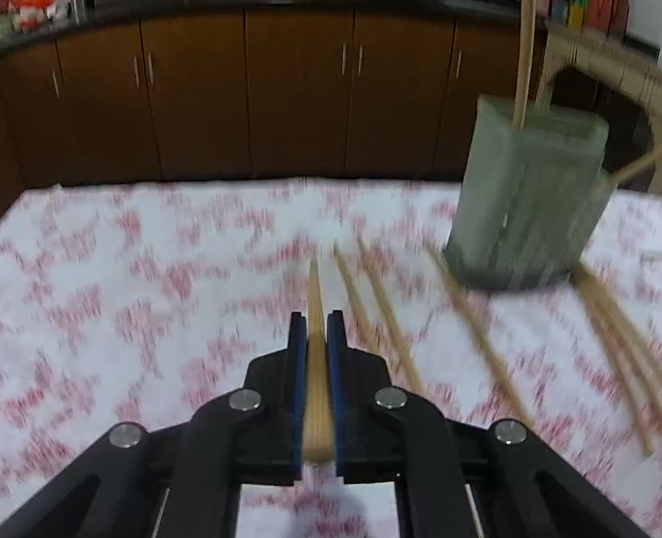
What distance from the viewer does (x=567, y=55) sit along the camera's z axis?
1053 mm

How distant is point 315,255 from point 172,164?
1.35 metres

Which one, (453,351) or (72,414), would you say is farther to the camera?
(453,351)

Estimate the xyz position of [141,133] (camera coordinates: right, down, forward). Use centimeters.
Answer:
(-74.7, -52.1, 132.8)

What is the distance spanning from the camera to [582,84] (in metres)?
1.28

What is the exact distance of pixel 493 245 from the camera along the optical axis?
281mm

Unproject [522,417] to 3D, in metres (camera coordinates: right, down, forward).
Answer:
(0.129, 0.102, 0.226)

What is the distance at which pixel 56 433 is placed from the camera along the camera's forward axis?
7.46 inches

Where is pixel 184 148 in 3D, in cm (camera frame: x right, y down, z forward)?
(-58.1, -46.9, 140.3)

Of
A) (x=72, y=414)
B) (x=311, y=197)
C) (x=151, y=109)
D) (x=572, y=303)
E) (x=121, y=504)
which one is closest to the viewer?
(x=121, y=504)

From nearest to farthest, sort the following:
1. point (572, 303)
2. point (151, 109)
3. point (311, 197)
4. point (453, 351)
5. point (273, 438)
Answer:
point (273, 438) → point (453, 351) → point (572, 303) → point (311, 197) → point (151, 109)

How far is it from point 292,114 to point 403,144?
0.47m

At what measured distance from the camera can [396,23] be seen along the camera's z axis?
1.15m

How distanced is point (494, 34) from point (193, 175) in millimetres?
1339

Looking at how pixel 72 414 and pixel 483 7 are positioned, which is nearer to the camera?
pixel 72 414

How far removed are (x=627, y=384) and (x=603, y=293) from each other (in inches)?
4.24

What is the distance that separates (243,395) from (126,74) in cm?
149.1

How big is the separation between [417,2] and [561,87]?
693 mm

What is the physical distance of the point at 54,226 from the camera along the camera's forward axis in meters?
0.34

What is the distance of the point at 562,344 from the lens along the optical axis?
273 mm

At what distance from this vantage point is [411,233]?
36.5 cm

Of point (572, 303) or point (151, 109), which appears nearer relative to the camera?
point (572, 303)

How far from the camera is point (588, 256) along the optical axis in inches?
14.04
